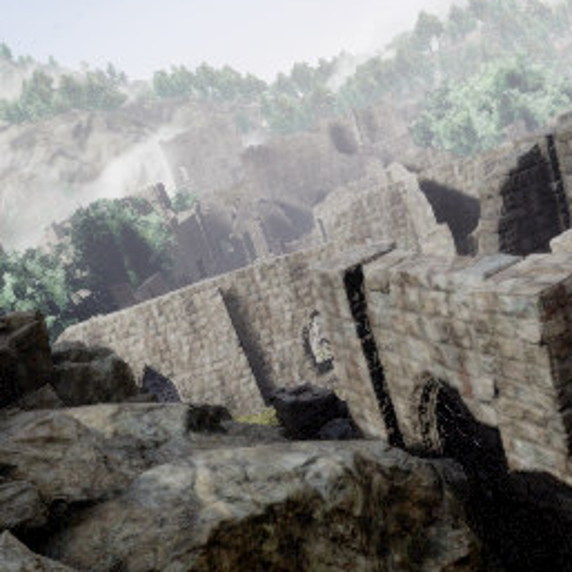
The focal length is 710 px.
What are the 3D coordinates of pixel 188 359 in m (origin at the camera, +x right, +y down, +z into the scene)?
(-4.62, 3.54, 32.74)

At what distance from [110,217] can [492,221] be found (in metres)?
41.4

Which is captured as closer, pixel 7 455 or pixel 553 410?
pixel 7 455

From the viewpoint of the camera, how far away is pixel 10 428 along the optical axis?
12.2 m

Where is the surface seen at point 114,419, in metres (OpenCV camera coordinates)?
(-2.80, 2.20, 11.22)

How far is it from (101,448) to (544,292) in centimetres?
595

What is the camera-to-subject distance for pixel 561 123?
21.6m

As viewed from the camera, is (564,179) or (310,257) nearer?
(564,179)

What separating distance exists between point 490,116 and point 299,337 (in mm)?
47876

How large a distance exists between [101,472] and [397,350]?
649cm

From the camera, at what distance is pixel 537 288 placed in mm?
9335

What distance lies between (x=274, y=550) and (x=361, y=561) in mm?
1265

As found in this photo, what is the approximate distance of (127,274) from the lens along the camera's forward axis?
5873 centimetres

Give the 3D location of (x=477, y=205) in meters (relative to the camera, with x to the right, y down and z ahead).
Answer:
(10.12, -4.06, 39.75)

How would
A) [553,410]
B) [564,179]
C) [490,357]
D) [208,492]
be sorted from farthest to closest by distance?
[564,179]
[490,357]
[553,410]
[208,492]

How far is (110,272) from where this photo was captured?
57.0 meters

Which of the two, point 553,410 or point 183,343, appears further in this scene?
point 183,343

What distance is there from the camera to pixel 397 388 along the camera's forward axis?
13.7 m

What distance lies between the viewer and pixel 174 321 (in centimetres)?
3229

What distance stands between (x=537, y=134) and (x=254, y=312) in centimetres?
1435

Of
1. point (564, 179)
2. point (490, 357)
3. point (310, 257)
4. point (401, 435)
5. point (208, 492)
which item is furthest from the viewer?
point (310, 257)

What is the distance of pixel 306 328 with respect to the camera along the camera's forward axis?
32.0 meters

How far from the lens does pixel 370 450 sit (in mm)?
8828
